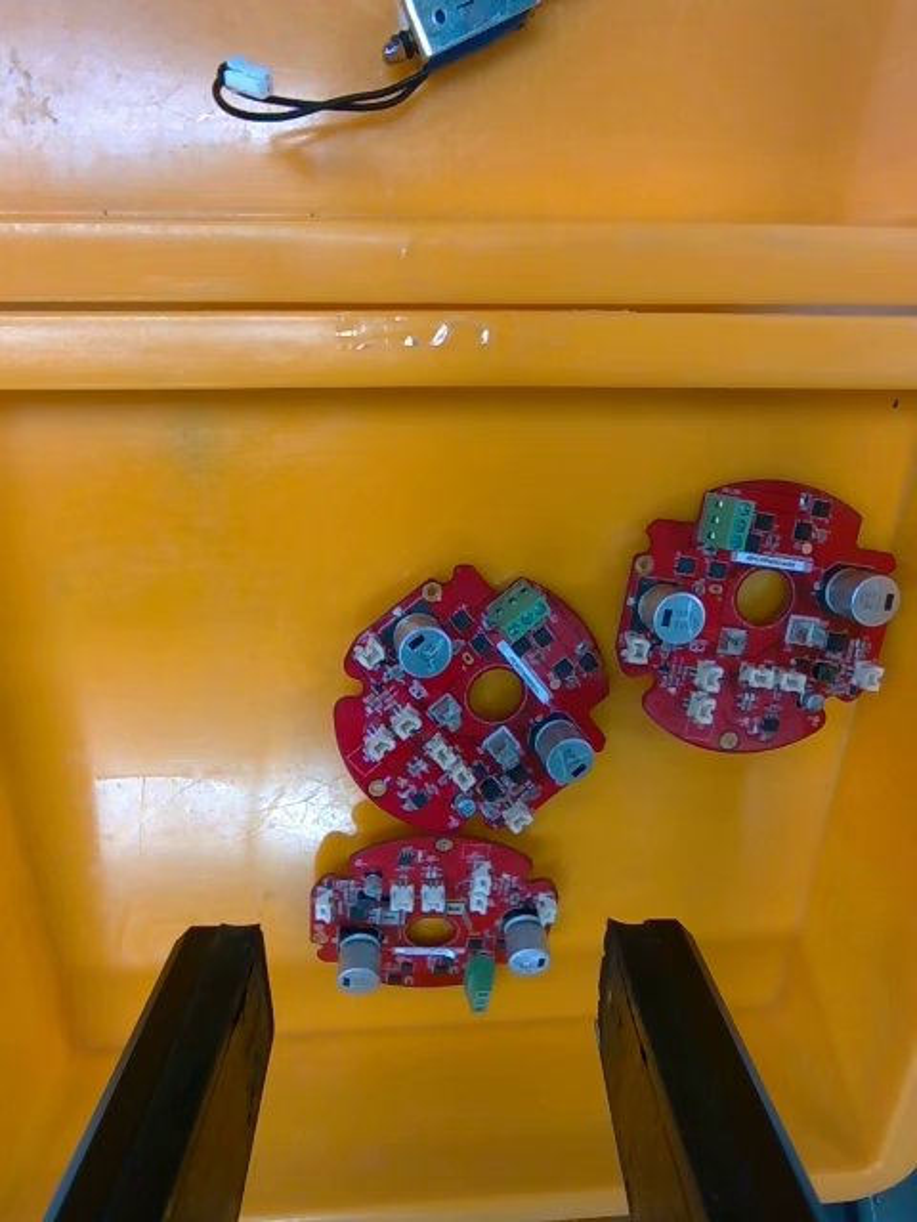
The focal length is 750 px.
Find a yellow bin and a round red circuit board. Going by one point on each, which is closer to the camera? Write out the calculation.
Yellow bin: pixel (220, 409), depth: about 21.5 cm
Round red circuit board: pixel (390, 888), depth: about 26.9 cm
Compare the depths: 21.5 < 26.9
Closer: yellow bin
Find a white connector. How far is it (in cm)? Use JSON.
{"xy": [707, 676], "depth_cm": 23.8}
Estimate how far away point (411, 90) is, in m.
0.184
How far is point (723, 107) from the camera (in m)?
0.196
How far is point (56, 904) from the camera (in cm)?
27.8
